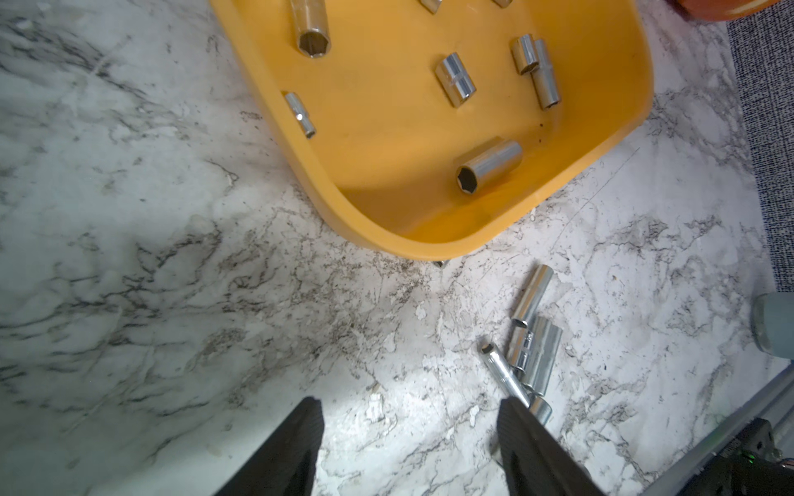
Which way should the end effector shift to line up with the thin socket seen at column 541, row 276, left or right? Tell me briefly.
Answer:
Confirmed: right.
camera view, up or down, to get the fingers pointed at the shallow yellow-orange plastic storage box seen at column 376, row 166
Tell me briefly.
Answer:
Camera frame says up.
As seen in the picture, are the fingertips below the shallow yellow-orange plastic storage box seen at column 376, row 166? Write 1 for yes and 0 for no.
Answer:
1.
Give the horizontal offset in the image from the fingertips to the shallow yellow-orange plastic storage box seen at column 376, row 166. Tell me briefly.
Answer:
I'd say 15 millimeters to the left.
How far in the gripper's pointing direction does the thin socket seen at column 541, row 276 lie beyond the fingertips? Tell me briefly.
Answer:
Roughly 105 millimeters ahead of the tips.
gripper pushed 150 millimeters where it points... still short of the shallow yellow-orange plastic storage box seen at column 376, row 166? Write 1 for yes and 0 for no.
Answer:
0
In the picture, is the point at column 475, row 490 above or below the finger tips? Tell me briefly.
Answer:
The point at column 475, row 490 appears below the finger tips in the picture.
